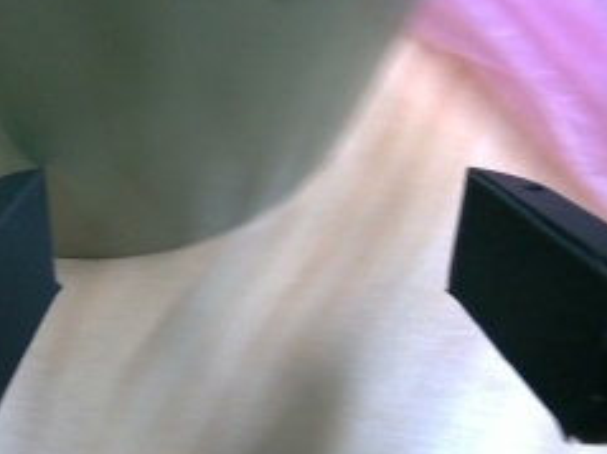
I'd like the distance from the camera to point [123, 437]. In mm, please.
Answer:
115 mm
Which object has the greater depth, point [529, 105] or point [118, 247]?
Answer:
point [529, 105]
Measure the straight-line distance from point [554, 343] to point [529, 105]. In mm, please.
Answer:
117 mm
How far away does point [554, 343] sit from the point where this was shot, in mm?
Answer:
85 mm
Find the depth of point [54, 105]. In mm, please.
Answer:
84 mm
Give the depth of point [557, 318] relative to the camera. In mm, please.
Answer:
84 mm
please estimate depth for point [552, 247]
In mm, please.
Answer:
84 mm
